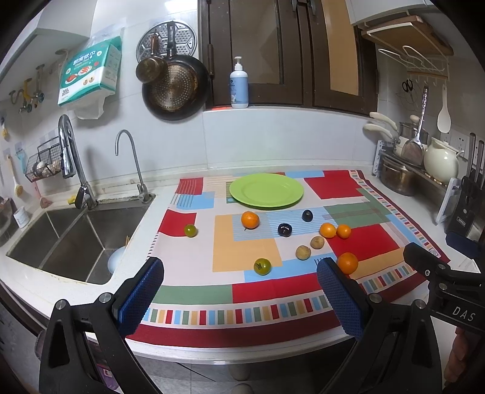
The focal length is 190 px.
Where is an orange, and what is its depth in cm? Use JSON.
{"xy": [250, 219], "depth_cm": 39.6}
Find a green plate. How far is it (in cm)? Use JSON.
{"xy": [266, 190], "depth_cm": 56.1}
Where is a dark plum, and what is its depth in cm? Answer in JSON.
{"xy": [307, 215], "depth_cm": 41.6}
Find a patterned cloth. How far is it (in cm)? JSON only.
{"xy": [245, 251], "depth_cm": 35.3}
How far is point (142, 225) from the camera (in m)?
0.437
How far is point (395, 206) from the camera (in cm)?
45.5
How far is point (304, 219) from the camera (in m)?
0.427
